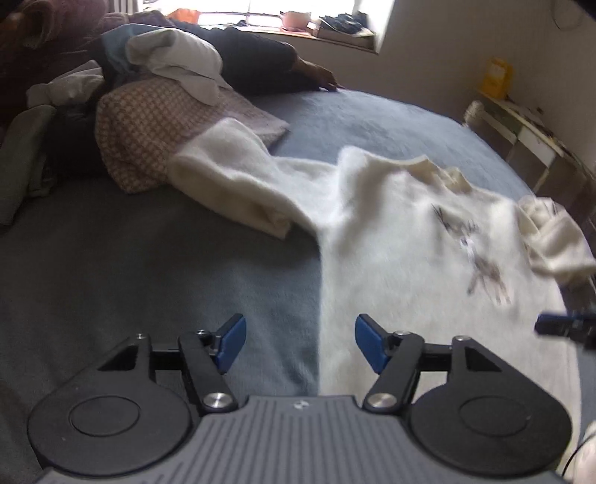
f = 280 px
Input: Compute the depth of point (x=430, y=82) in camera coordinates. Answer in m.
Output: 1.379 meters
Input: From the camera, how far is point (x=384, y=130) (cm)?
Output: 64.8 centimeters
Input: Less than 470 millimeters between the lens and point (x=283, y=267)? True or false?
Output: True
